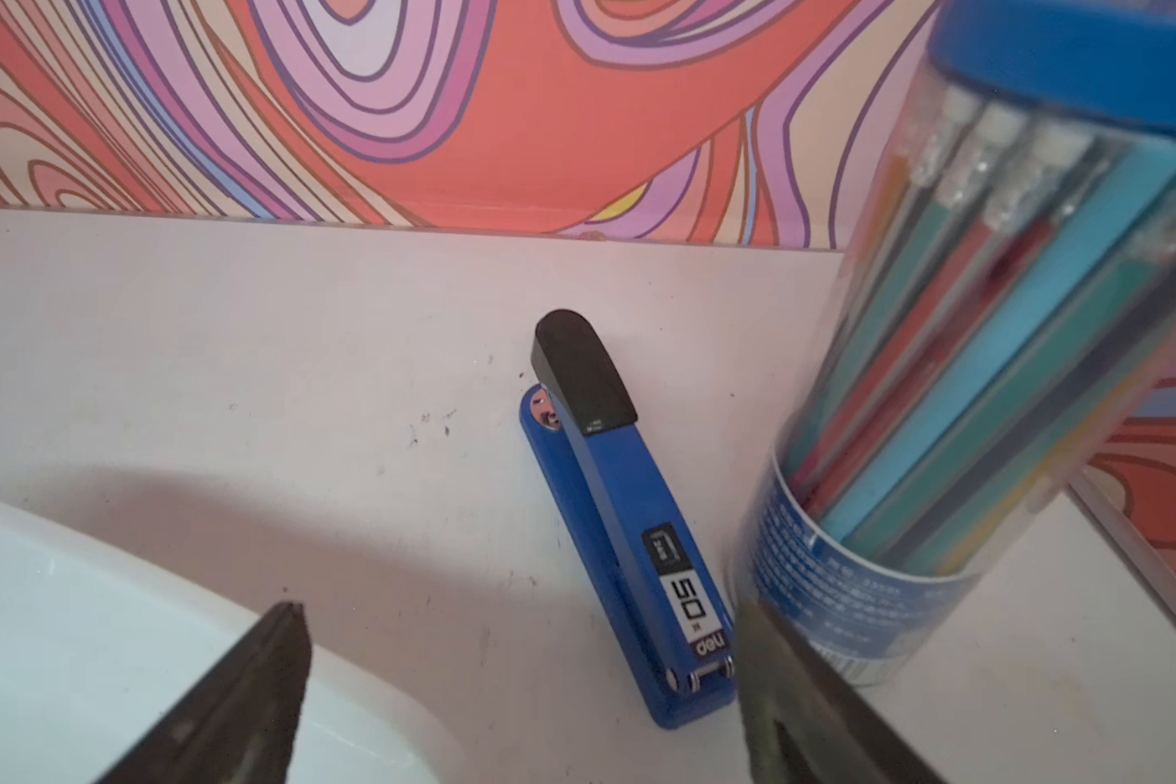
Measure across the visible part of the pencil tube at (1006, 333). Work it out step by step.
Actual span ≈ 12.1 cm
Edges: (834, 537), (1171, 140)
Apparent span = √((1171 - 834)² + (537 - 140)²) = 521 px
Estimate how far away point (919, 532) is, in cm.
15.4
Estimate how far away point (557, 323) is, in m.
0.27
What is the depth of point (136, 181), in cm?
47.9
